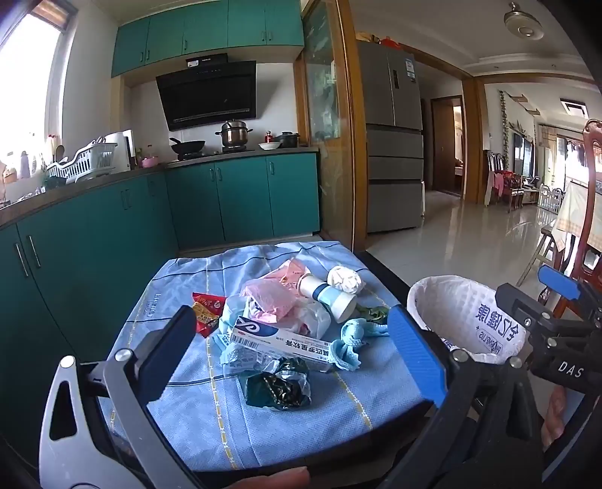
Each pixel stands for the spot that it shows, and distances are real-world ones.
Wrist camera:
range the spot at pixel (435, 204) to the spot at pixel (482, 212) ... 0.8 m
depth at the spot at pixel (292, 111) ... 2.1 m
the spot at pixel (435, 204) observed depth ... 3.1 m
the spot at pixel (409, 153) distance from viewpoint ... 1.8 m
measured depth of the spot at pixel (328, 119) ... 1.6 m
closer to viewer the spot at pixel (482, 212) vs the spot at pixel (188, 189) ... The spot at pixel (188, 189)
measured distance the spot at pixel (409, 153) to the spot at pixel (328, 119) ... 0.9 m
